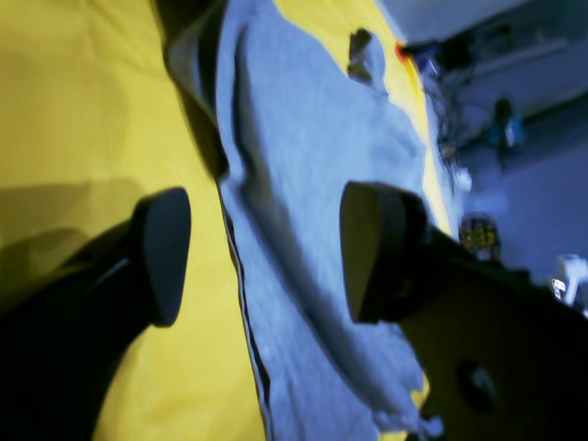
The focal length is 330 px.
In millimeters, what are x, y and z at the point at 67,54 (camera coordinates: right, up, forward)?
(-107, 78, 150)

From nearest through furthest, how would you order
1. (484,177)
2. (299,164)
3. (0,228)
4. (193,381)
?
(0,228) < (193,381) < (299,164) < (484,177)

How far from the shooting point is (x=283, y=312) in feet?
0.757

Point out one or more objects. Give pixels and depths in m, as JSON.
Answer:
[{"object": "shirt", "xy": [304, 153], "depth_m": 0.280}]

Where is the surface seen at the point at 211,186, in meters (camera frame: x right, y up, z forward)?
(-0.052, 0.021, 0.205)

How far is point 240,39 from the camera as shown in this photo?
225 millimetres

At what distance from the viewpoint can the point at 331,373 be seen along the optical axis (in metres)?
0.265

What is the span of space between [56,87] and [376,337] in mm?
302

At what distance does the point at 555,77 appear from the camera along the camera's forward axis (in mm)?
1379

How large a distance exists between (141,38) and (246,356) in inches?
7.72

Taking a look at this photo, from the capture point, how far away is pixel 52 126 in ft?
0.459

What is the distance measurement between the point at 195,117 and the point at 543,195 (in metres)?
1.655

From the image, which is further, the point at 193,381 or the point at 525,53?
the point at 525,53

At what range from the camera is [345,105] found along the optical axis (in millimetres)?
360

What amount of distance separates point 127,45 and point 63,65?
4.0 cm

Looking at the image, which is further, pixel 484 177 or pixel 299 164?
pixel 484 177

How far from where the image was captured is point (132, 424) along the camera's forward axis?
143 mm

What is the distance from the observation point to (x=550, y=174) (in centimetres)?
142.5
